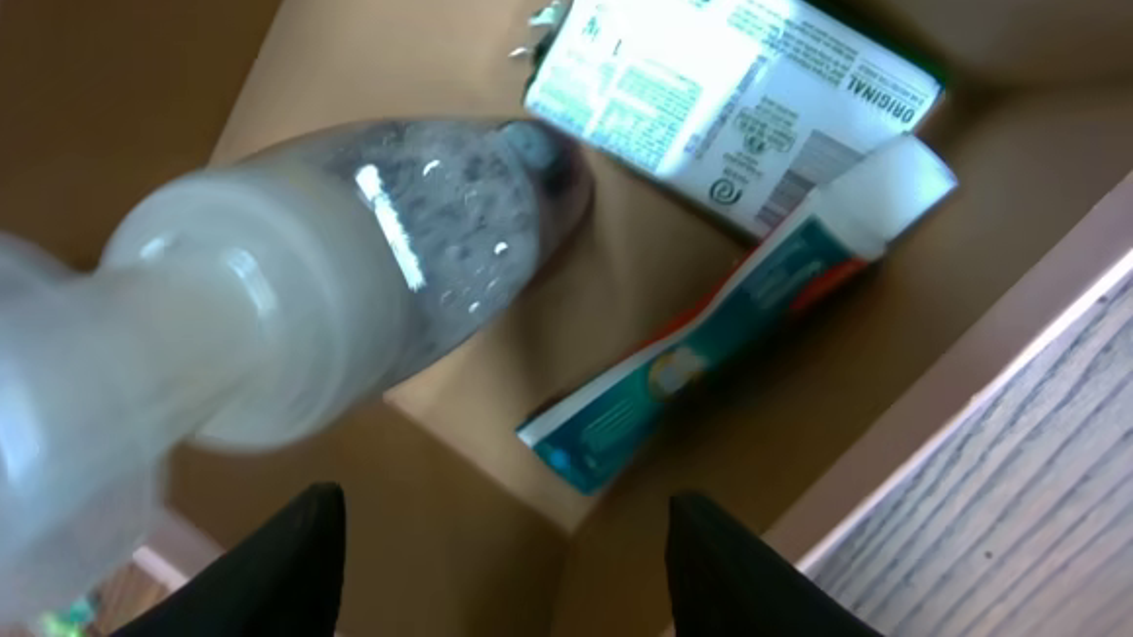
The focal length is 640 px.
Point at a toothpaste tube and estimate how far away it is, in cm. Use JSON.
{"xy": [588, 432], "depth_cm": 20.1}
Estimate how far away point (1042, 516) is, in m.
0.188
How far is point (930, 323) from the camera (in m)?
0.116
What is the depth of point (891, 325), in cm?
12.8
